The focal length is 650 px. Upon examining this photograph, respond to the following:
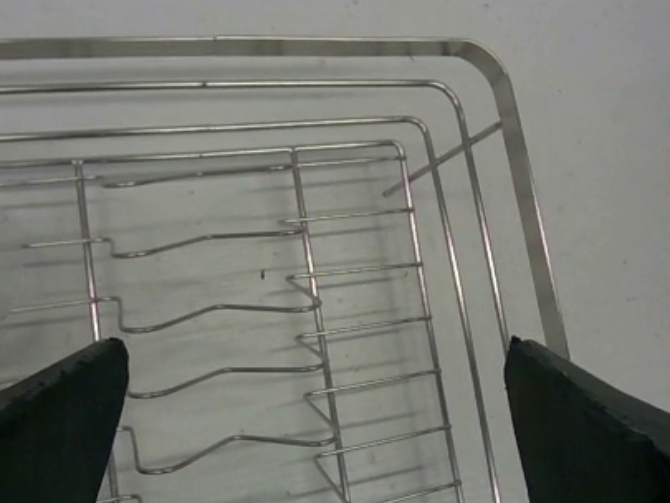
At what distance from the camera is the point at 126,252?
1.115ft

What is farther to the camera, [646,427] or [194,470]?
[194,470]

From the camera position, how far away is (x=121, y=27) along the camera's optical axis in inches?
14.37

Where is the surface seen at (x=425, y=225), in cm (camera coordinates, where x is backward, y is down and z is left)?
(-39.1, -1.5, -5.5)

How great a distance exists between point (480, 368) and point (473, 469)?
59 mm

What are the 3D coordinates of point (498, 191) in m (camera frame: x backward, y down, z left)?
(-0.411, -0.038, -0.104)

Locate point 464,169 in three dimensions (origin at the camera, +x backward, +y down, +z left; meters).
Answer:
(-0.407, -0.051, -0.081)

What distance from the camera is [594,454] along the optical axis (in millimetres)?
95

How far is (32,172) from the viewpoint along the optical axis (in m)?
0.335

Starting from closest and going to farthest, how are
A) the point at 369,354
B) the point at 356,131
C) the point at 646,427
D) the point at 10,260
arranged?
1. the point at 646,427
2. the point at 10,260
3. the point at 369,354
4. the point at 356,131

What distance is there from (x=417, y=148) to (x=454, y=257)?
8.3 centimetres

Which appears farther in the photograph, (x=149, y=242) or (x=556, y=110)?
(x=556, y=110)

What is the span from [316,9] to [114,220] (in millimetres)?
179

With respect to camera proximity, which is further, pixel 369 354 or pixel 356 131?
pixel 356 131

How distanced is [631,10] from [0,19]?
42.0 cm

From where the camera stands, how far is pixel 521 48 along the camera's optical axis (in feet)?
1.443

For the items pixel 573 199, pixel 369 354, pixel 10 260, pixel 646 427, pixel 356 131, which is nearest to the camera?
pixel 646 427

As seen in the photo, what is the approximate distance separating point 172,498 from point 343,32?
0.286m

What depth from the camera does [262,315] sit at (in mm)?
352

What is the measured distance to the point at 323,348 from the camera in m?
0.355

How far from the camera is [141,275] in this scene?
339mm

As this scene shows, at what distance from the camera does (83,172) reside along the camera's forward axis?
342 millimetres

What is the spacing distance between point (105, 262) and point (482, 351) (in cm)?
22.0
